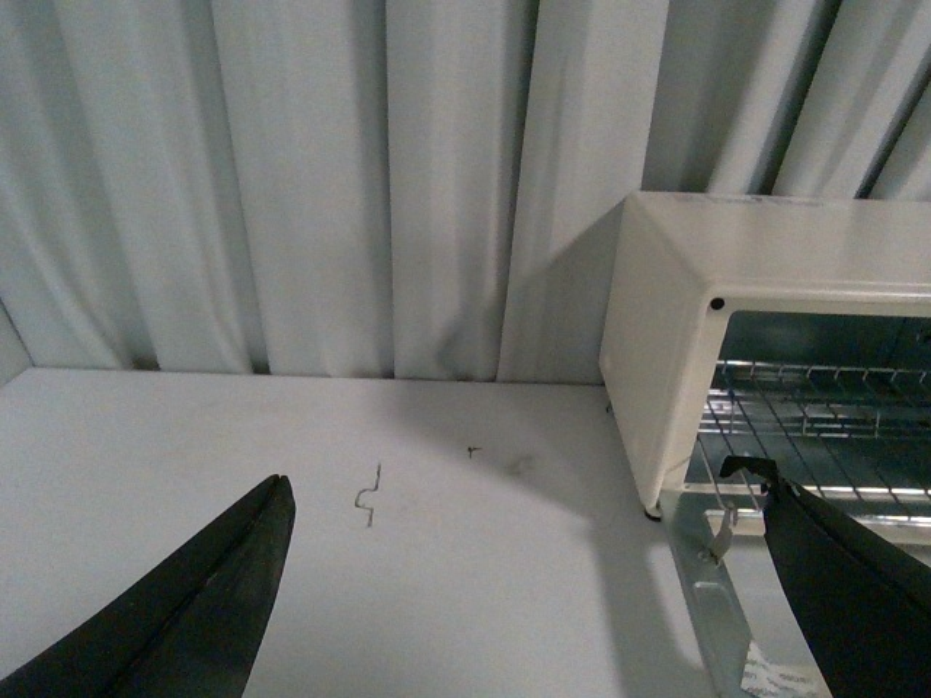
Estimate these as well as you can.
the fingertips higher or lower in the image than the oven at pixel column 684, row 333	lower
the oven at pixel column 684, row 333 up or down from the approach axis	down
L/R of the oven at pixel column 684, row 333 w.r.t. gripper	right
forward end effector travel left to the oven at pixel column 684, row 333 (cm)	23
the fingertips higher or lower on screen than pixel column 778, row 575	higher
